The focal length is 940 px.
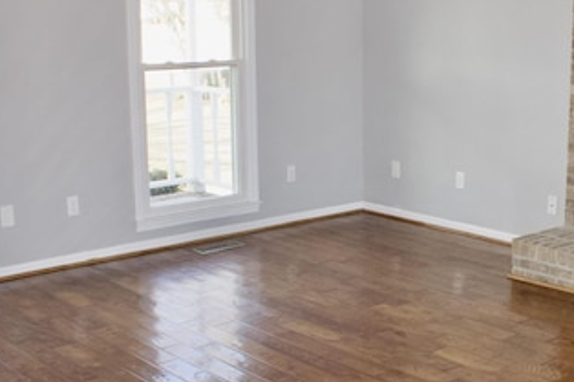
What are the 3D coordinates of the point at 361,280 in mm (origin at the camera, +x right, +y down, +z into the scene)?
(414, 501, 5224)

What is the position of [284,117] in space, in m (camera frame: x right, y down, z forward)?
(-0.01, -0.49, 6.42)

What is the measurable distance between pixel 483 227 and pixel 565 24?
4.75 ft

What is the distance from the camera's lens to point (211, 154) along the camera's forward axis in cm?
627

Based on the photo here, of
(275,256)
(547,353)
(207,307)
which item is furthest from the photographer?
(275,256)

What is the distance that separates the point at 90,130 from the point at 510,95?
2.54m

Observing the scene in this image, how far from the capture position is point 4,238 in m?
5.36

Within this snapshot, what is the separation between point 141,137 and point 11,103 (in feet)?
2.60

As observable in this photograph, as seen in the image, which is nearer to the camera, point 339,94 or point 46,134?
point 46,134

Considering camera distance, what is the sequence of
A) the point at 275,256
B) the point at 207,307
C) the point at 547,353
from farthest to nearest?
the point at 275,256, the point at 207,307, the point at 547,353

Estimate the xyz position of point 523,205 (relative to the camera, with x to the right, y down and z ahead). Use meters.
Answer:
(1.49, 0.09, 5.80)

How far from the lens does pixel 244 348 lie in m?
4.24

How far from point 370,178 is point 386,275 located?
1684mm

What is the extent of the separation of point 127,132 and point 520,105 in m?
2.39

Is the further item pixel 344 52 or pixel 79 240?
pixel 344 52

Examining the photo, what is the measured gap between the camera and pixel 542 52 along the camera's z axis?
18.2 ft

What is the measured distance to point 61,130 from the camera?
5.47m

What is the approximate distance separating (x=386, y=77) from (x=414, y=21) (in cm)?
47

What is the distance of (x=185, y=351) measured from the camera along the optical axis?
4.22 metres

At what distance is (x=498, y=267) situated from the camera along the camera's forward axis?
539cm

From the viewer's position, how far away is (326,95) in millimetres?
6621

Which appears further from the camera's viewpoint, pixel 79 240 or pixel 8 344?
pixel 79 240

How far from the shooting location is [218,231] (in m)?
6.22
